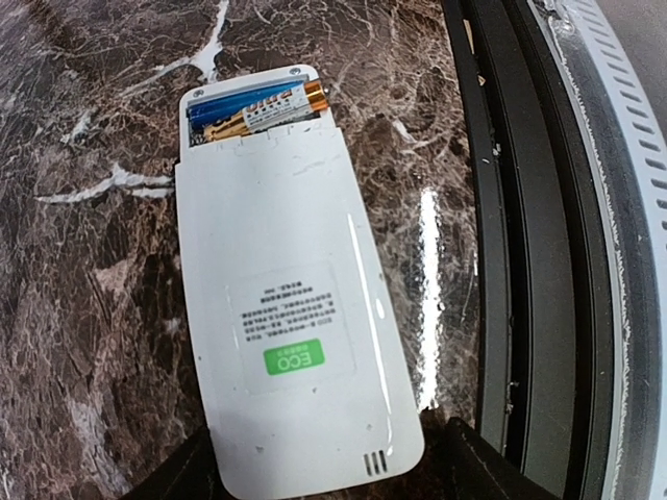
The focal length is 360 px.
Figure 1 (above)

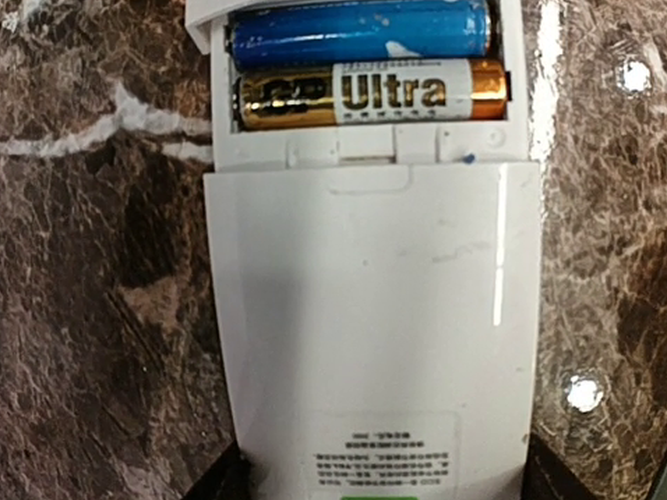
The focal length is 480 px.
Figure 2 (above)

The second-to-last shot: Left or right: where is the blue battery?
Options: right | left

left

